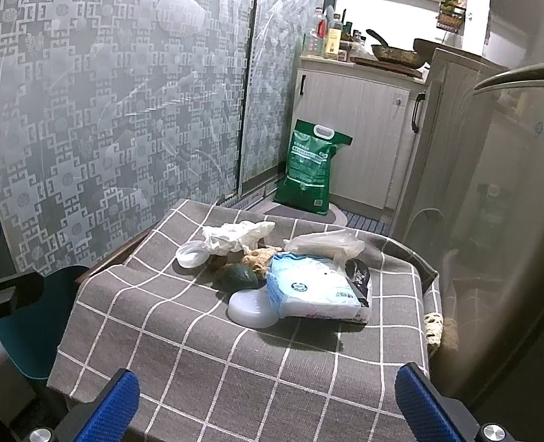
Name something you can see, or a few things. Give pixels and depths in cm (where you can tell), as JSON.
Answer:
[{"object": "blue-white tissue pack", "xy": [308, 289], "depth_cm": 20.1}, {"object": "clear plastic bag", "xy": [327, 244]}, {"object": "grey checked cloth", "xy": [246, 372], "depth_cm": 17.5}, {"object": "round white lid", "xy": [249, 309], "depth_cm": 22.2}, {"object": "crumpled white tissue", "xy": [235, 236], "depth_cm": 28.5}]

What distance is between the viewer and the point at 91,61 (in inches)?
20.16

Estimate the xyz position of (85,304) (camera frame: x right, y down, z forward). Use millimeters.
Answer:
(-142, 58, 204)

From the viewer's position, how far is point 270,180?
1.571 m

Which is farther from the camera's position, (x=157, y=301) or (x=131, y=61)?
(x=131, y=61)

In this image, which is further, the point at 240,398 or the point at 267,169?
the point at 267,169

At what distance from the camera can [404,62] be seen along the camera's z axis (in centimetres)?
137.9

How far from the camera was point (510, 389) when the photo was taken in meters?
0.155

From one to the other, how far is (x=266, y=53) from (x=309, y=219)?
0.766 meters

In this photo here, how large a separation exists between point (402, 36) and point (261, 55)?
96.1 centimetres

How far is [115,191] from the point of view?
69.3 cm

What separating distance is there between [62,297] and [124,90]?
1.509 feet

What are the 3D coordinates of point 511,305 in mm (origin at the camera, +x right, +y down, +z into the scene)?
(153, 46, 155)

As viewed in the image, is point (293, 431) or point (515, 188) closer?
point (293, 431)

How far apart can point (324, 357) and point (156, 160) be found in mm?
742

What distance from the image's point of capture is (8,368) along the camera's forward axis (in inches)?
16.37

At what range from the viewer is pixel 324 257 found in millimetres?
260

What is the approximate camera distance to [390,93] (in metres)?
1.281
